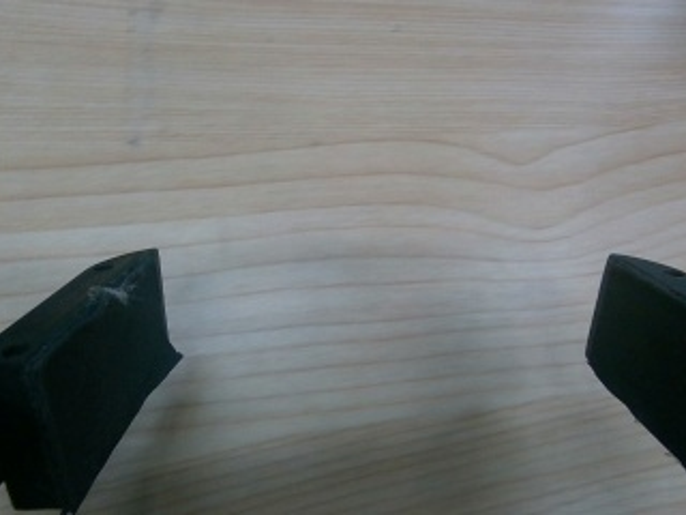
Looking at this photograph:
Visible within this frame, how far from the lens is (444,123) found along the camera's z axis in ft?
0.524

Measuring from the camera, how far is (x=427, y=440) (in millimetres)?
107

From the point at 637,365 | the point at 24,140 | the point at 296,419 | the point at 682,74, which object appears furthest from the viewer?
the point at 682,74

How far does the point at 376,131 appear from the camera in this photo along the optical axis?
0.154 metres

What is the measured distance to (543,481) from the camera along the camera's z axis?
105 mm

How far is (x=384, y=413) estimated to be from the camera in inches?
4.29

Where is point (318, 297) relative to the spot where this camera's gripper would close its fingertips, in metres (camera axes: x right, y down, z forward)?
(-0.014, 0.003, 0.009)

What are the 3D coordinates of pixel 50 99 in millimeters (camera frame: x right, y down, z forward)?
(-93, -50, 145)

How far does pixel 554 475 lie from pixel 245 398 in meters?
0.073

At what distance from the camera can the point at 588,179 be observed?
0.154 m

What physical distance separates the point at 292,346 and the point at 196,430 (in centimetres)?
2.9

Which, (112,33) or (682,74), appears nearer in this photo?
(112,33)

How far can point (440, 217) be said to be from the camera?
139mm

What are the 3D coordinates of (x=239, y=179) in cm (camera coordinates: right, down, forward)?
(-3.1, -2.3, 13.8)

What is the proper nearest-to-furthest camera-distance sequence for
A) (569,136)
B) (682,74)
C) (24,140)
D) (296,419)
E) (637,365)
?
(637,365)
(296,419)
(24,140)
(569,136)
(682,74)

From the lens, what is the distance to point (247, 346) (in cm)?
11.3

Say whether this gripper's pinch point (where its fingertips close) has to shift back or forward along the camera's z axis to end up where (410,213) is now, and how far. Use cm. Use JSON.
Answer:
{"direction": "forward", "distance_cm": 2.5}

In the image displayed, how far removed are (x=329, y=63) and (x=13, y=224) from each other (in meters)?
0.113

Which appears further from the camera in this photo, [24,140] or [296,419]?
[24,140]

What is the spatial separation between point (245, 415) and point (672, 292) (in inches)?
3.35

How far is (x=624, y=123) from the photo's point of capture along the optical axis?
0.558ft

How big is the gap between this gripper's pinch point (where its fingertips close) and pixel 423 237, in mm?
30

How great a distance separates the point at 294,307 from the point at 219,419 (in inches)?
1.27

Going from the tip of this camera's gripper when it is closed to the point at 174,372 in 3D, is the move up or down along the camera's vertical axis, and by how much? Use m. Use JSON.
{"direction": "down", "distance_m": 0.019}

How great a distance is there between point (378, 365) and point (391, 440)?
0.018 m

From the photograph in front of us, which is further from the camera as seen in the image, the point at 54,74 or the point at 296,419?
the point at 54,74

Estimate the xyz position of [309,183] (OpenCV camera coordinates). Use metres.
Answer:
(-0.010, -0.022, 0.140)
